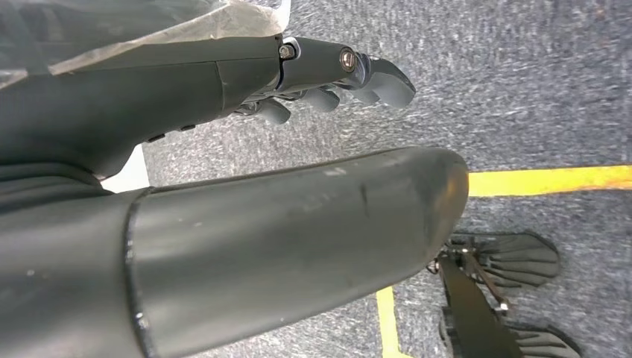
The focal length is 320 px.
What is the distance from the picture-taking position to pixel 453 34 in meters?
0.545

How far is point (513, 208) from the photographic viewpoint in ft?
1.771

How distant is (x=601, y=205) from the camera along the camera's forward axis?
0.468 metres

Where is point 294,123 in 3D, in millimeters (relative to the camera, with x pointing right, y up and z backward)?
(-58, 136, -828)

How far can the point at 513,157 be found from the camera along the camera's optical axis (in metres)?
0.527

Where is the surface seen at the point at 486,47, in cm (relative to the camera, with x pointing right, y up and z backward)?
(27.6, 21.0, -51.8)

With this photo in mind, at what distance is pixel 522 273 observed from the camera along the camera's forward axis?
53.6cm

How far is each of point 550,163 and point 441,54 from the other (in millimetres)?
252

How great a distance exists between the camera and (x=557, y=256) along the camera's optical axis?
508 millimetres

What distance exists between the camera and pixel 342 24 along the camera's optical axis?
2.230 feet

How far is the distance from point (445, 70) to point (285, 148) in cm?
44.6

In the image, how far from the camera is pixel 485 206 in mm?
567

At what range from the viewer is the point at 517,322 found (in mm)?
570

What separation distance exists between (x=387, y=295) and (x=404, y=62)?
51.2 centimetres

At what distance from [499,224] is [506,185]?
7.2 centimetres

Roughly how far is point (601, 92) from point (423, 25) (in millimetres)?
287

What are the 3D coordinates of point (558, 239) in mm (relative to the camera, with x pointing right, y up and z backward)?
(387, -100, -509)

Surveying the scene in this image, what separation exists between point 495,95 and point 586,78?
4.53 inches
